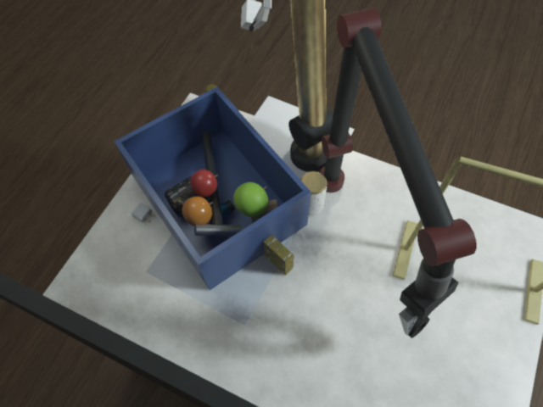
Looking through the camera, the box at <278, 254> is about 1.04 m away.
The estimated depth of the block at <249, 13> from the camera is 1.12 m.
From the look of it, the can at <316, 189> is 1.08 m from the camera.
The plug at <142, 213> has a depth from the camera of 1.18 m.
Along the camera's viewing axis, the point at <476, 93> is 2.52 m out.
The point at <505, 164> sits 2.29 m from the camera.
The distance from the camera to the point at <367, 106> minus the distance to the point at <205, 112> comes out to 1.27 m.
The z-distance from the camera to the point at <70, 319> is 0.50 m.
